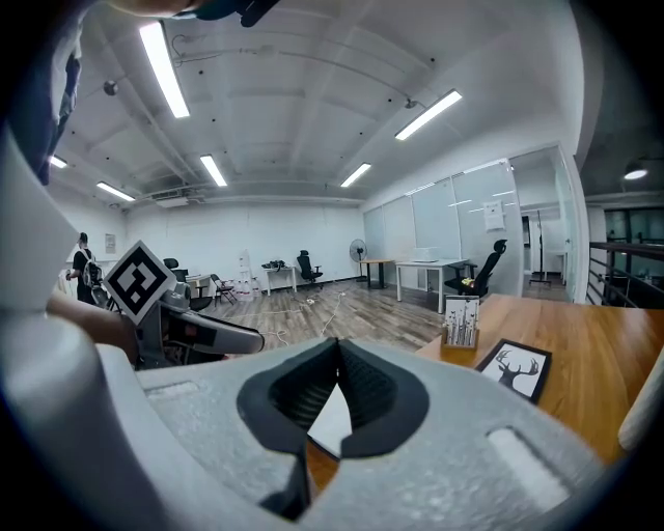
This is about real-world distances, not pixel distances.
Q: How far is the point at (380, 294) from the point at (409, 234)? Tell me briefly.
A: Around 1.70 m.
Q: Does the point at (284, 288) appear deeper in the image than the point at (288, 124)? Return a boolean.
A: True
Q: Can you tell how far the point at (380, 251) is from the camera? Tell me briefly.
A: Depth: 4.88 m.
Q: Distance of the point at (464, 240) from the lens? Answer in a sentence.
A: I'd say 2.52 m.
Q: Tell me the distance between the point at (321, 197) and the point at (284, 288). Tell me briefly.
A: ~3.20 m
